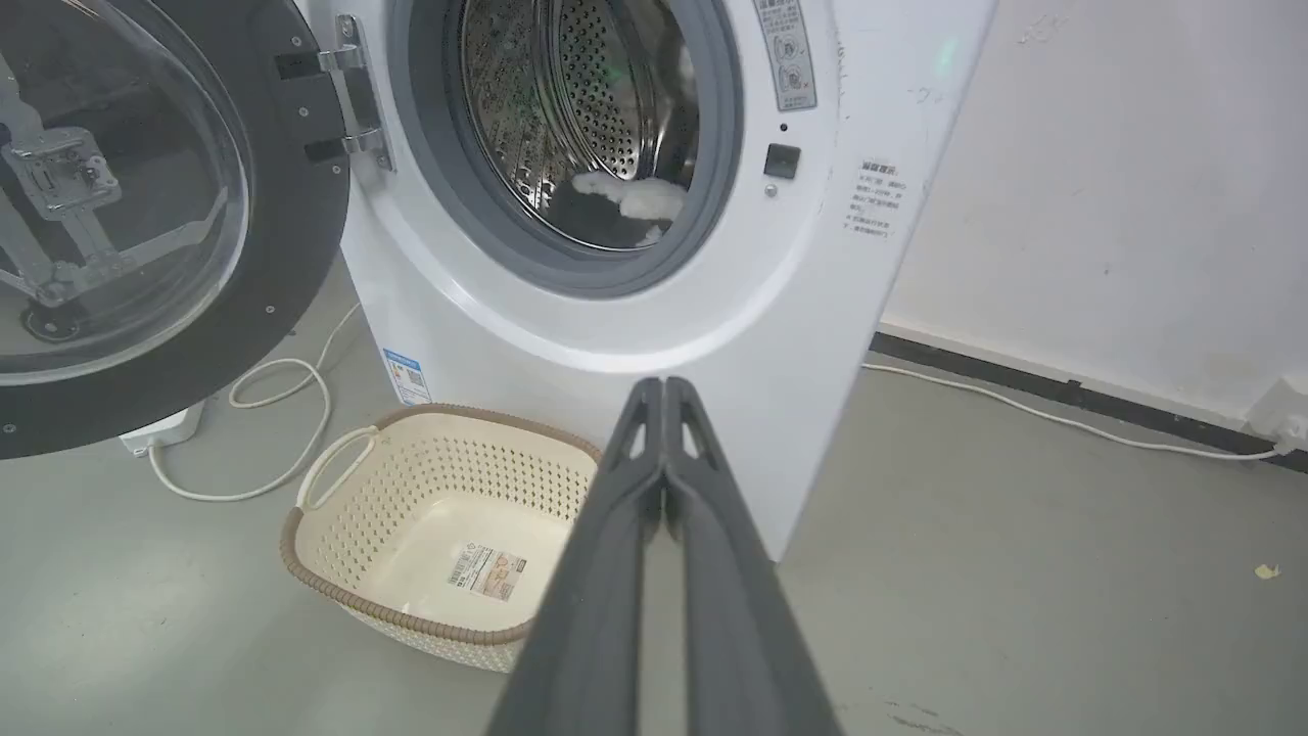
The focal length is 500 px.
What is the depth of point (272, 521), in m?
0.653
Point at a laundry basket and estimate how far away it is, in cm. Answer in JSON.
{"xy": [424, 543], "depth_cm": 63.3}
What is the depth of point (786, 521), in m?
0.550
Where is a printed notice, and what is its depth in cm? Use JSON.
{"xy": [487, 568], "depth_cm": 60.9}
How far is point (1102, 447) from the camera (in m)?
0.796
